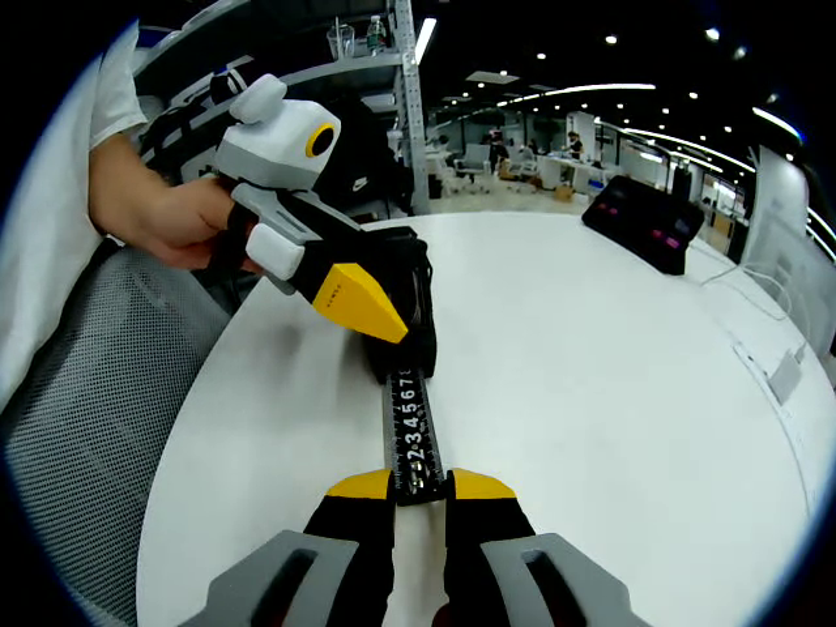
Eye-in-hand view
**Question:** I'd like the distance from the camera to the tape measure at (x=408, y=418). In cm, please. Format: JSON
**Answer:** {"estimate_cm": 14.4}

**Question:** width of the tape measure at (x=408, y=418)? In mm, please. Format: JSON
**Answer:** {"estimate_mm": 23}

